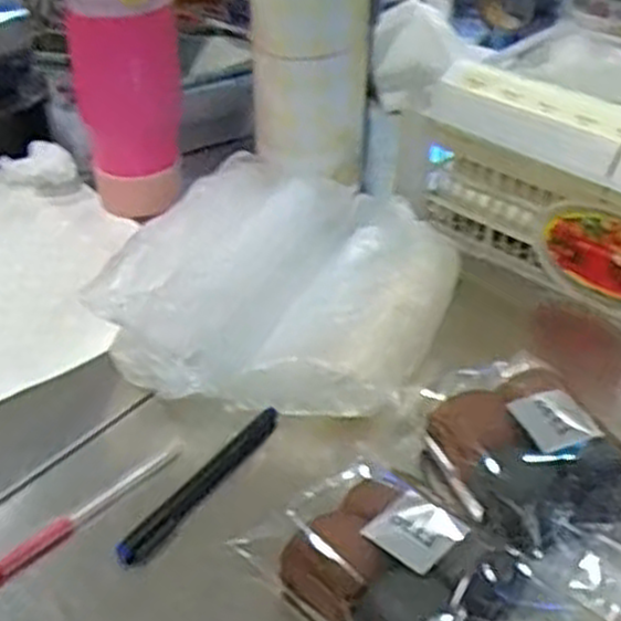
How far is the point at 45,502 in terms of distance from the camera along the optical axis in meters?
0.51

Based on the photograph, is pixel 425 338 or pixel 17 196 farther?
pixel 17 196

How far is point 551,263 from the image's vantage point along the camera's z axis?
0.71 m

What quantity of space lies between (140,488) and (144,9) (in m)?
0.40

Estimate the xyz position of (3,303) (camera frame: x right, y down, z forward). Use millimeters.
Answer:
(-242, -6, 675)

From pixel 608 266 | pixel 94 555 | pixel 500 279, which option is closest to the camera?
pixel 94 555

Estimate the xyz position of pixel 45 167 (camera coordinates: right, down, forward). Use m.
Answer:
(-0.253, -0.137, 0.811)

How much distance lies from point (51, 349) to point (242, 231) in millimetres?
166

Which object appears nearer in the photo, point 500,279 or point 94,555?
point 94,555

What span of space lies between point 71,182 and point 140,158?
96 millimetres

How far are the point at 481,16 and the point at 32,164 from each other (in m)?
0.71

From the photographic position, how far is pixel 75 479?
53.0cm

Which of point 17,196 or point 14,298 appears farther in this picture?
point 17,196

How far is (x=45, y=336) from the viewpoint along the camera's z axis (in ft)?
2.12

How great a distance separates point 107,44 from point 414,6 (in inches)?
20.53

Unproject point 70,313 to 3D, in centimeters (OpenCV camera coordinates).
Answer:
(-18.4, 0.2, 65.8)

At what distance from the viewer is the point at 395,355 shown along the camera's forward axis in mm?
583

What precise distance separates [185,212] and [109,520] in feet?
0.79

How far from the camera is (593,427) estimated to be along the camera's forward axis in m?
0.51

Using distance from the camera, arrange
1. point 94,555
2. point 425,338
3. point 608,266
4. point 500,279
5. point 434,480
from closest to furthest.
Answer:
1. point 94,555
2. point 434,480
3. point 425,338
4. point 608,266
5. point 500,279

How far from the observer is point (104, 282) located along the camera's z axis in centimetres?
57.6

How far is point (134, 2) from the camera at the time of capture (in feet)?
2.27

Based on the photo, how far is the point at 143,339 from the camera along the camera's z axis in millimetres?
572
